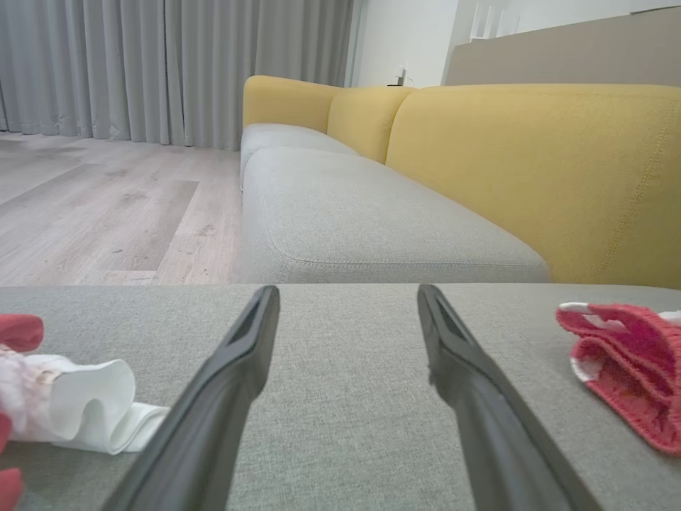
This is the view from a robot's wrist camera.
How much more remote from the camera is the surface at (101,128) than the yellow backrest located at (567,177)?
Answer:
Approximately 233.2 centimetres.
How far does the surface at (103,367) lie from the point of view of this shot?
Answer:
Approximately 15.6 centimetres.
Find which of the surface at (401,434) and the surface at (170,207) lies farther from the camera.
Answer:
The surface at (170,207).
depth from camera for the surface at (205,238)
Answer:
Approximately 135.8 centimetres.
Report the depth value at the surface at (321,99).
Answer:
Approximately 254.2 centimetres.
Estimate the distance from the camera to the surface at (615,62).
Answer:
Approximately 90.3 centimetres.
